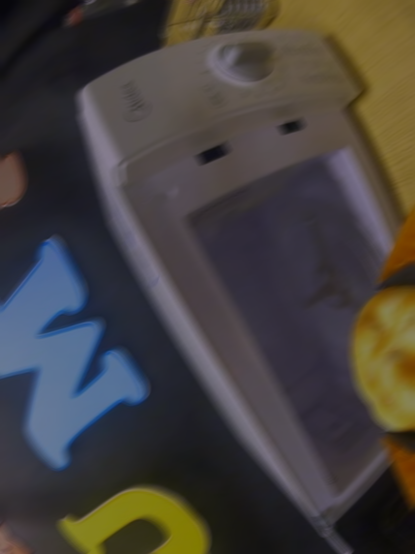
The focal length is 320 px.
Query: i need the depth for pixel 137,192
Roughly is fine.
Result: 18cm
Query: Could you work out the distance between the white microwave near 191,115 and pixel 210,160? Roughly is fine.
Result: 4cm
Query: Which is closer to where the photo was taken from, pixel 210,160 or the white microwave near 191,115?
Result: The white microwave near 191,115
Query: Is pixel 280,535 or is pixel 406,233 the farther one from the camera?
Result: Pixel 280,535
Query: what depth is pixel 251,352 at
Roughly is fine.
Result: 19cm
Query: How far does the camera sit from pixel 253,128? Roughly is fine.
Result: 21cm
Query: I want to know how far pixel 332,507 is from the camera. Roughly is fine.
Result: 19cm
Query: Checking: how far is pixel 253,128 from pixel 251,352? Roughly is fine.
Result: 16cm
